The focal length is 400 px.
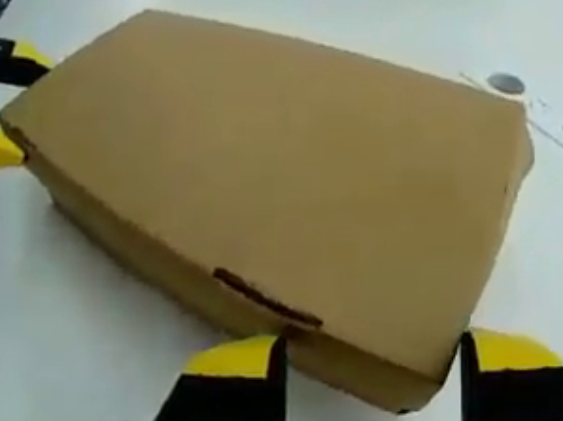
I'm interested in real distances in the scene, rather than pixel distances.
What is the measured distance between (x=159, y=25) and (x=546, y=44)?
0.458 m

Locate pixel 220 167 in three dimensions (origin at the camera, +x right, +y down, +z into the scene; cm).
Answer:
(-2.6, -1.7, 16.2)

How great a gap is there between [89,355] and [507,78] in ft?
1.429

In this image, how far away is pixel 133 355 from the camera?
0.208 metres

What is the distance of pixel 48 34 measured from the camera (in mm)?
536

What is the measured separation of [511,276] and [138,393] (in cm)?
22.6

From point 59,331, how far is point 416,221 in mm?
223

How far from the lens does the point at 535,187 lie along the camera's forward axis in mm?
251

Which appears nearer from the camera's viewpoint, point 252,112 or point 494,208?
point 494,208

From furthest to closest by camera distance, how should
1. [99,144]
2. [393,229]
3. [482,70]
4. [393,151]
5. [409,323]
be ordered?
[482,70], [99,144], [393,151], [393,229], [409,323]

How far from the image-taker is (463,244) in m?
0.126

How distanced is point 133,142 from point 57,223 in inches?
5.83

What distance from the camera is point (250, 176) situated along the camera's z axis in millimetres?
157

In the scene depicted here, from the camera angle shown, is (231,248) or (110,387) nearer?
(231,248)

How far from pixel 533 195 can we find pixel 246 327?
0.222 m

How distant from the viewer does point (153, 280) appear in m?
0.215

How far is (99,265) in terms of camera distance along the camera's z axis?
24.9cm

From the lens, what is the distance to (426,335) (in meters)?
0.108

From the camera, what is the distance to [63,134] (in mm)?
193

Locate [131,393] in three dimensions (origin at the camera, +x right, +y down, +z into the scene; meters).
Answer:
(-0.087, 0.101, 0.193)

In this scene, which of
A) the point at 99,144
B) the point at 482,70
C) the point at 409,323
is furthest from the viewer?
the point at 482,70

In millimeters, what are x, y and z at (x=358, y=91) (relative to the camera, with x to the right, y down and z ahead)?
(36, -58, 185)

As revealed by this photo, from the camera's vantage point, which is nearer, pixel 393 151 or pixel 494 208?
pixel 494 208
